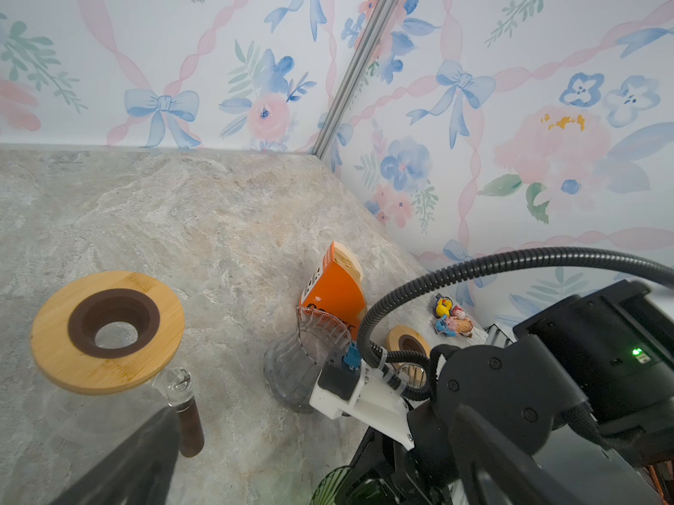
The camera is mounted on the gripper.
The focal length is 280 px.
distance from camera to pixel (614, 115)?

22.4 in.

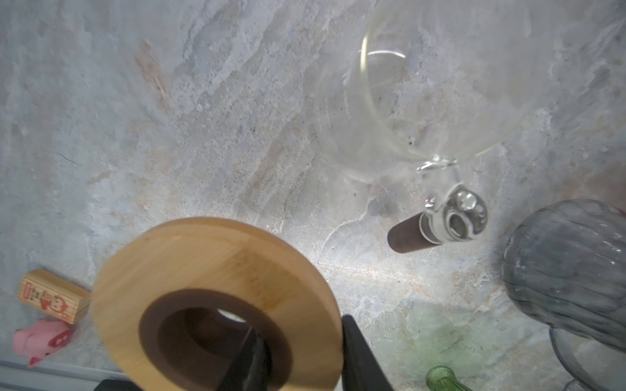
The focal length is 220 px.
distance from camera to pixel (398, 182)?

8.1 in.

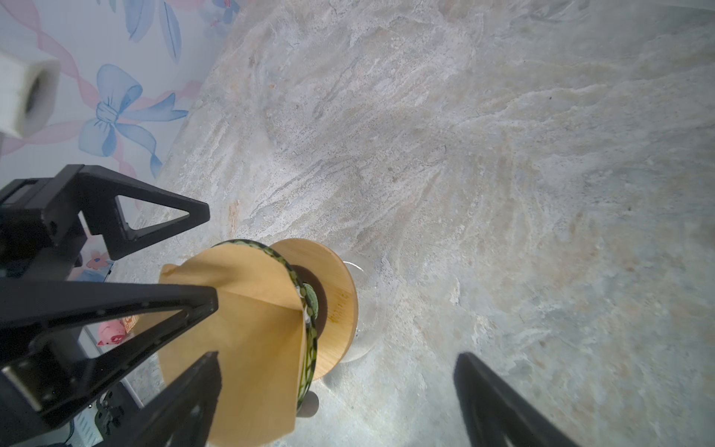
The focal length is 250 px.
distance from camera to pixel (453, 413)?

9.7 in.

